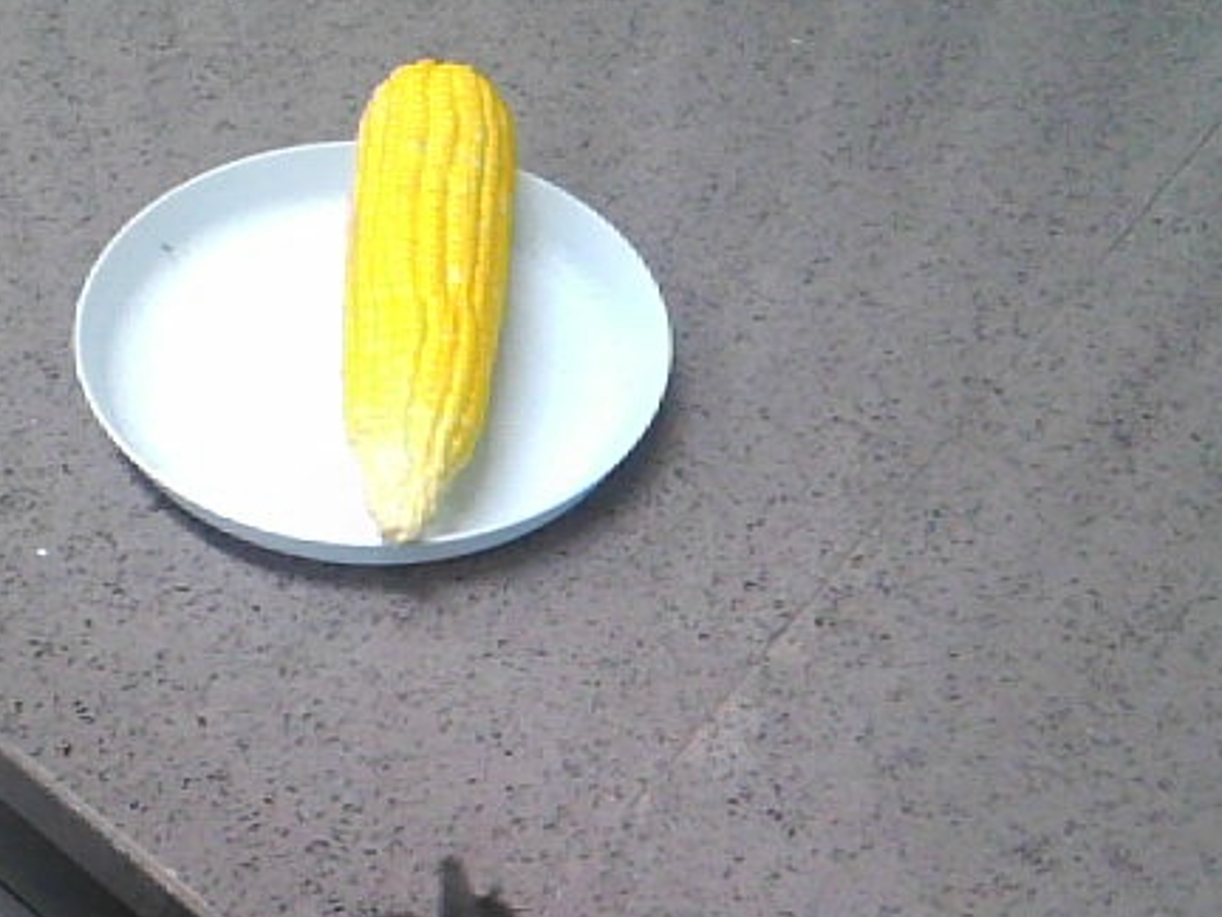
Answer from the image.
Question: For a 9.1 centimeters opening, is the corn narrow enough? Return a boolean.
Answer: true

Question: If I drew a straight line from the plate located at (207, 341) to the corn located at (434, 151), how long would it be? Reply in plain English.
Answer: Just about 9.1 centimeters.

Question: Please report the distance between the lens and the plate. Reply in plain English.
Answer: It's roughly 44.2 centimeters from the lens.

